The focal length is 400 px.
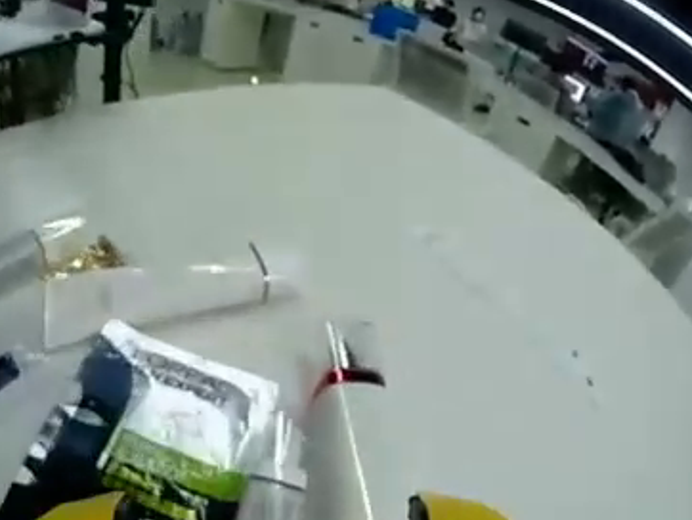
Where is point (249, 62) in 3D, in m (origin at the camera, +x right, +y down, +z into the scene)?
(-0.767, -1.786, 3.246)

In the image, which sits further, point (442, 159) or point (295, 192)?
point (442, 159)

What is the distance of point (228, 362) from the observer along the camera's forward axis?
243 millimetres

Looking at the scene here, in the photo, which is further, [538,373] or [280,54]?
[280,54]

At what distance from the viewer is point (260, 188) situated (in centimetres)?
42.2

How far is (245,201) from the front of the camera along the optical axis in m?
0.393

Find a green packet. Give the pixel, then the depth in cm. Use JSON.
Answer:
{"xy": [136, 463], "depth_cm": 16.9}

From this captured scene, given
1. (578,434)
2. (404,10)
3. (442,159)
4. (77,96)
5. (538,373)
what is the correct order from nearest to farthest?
(578,434) < (538,373) < (442,159) < (77,96) < (404,10)

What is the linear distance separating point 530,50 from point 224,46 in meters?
3.318

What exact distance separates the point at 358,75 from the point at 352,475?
2.554 metres

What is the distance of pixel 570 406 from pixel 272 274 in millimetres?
289

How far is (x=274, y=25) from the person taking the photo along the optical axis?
3.047 meters

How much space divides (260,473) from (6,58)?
567 mm

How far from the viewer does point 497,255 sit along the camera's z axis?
1.560 feet

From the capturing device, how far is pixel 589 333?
0.424 metres

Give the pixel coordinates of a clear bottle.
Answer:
[339,452]

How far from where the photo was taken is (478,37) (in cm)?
419.4

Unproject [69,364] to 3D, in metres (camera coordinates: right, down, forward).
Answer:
(-0.167, 0.060, 0.200)

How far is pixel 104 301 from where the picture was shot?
0.228 metres
